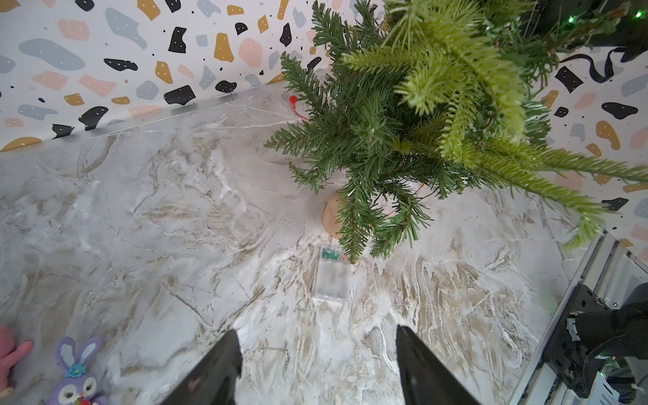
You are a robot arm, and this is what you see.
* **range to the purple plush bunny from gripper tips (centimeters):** 31.5
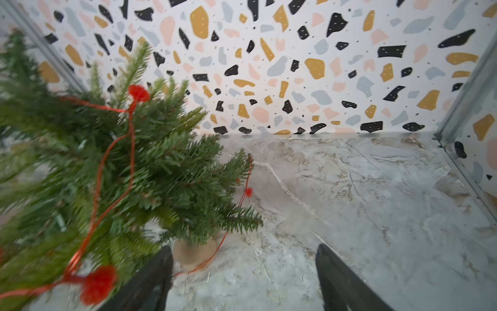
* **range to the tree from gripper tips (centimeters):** 14.3
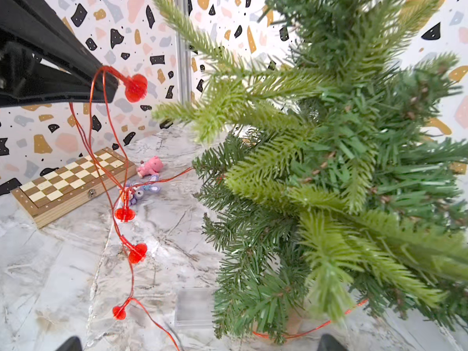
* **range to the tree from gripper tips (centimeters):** 10.5
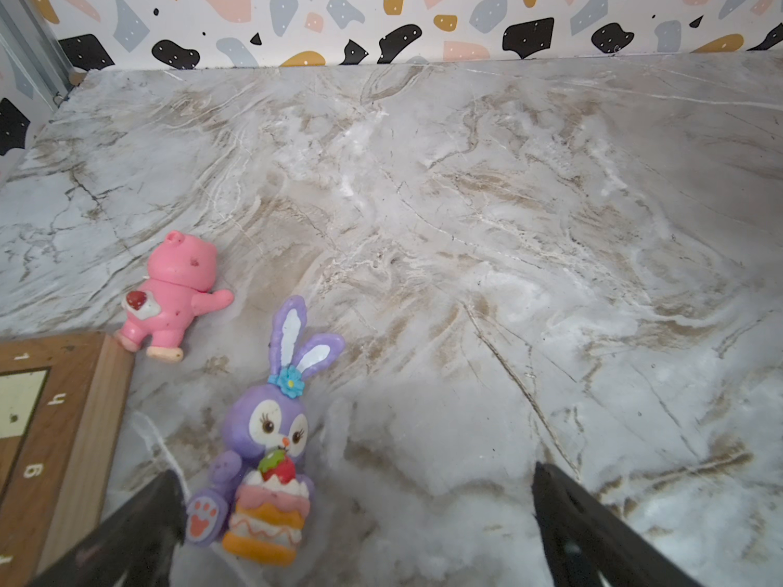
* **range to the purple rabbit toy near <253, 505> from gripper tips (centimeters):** 4.8
